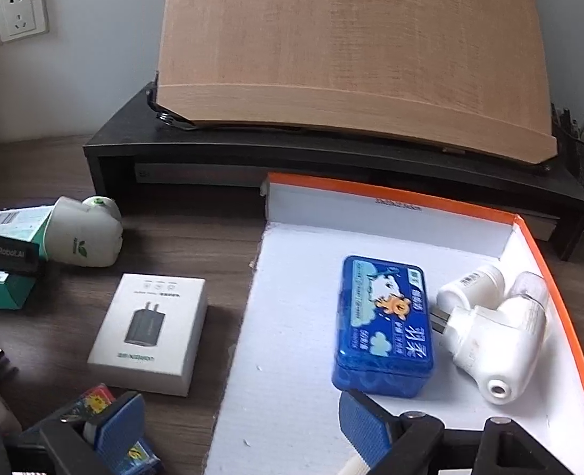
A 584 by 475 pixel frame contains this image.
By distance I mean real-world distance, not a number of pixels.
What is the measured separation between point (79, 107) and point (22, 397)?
43.7 centimetres

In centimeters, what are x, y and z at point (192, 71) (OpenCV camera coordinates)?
(-8.4, -15.2, 32.8)

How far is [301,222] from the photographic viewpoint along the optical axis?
346 millimetres

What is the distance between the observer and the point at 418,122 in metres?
0.32

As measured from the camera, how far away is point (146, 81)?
47.6 cm

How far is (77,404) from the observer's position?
7.08 inches

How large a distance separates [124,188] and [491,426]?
369 millimetres

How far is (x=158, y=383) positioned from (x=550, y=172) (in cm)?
40.4

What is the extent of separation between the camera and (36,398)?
19.6 cm

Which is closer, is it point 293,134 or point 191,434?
point 191,434

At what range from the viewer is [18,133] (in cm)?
50.6

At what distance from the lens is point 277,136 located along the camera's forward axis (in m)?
0.32

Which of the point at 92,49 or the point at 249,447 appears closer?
the point at 249,447

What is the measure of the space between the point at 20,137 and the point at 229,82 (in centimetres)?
41.2

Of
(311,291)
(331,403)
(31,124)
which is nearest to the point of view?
(331,403)

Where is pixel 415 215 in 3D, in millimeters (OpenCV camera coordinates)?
(105, -21, 329)

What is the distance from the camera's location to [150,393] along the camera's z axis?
21.2 centimetres

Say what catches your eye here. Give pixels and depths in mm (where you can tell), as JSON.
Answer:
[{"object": "orange-rimmed white tray", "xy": [282, 301], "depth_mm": 277}, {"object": "black monitor riser", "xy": [239, 163]}, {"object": "small colourful pack", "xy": [127, 450]}, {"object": "wooden board", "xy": [351, 35], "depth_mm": 329}, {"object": "white charger box", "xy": [149, 333], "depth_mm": 216}, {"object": "blue tin", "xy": [385, 328], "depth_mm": 222}]
